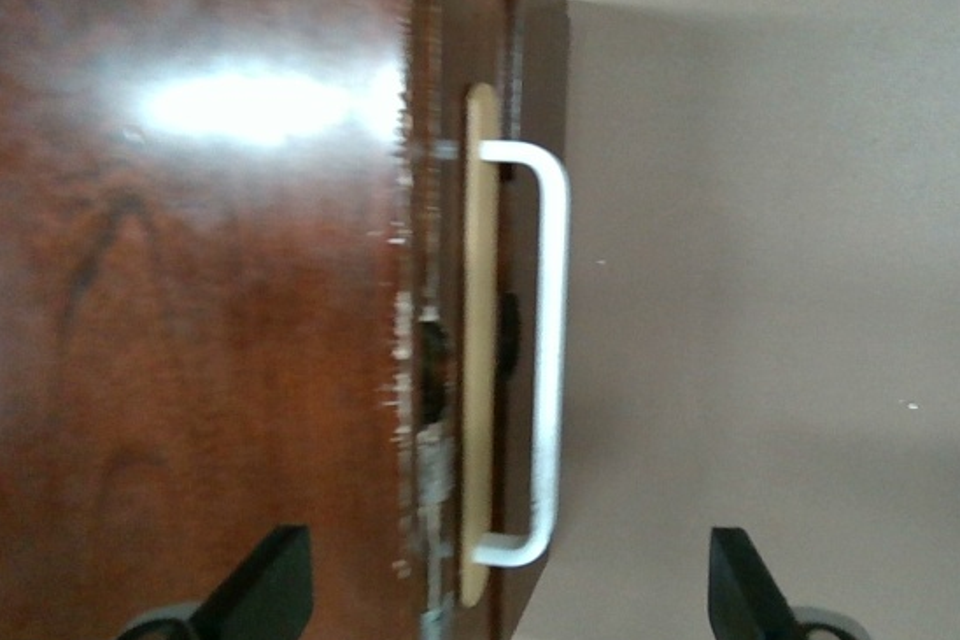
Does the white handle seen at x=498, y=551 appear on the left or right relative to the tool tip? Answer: left
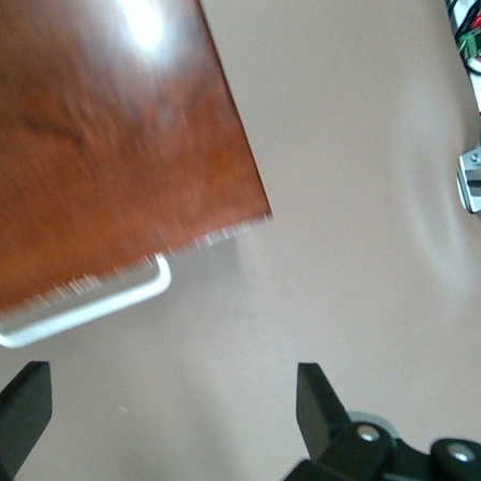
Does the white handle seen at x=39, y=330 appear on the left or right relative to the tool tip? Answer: left
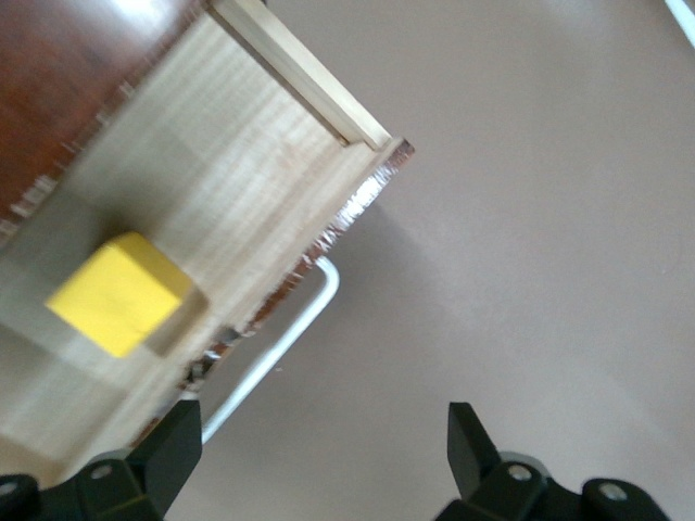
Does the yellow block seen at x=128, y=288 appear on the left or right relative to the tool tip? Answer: left
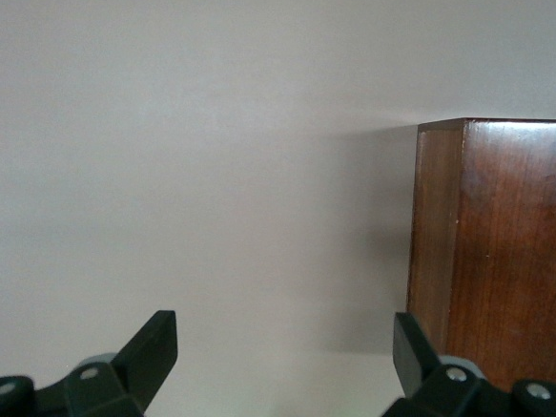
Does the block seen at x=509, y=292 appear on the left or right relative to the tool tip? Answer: right
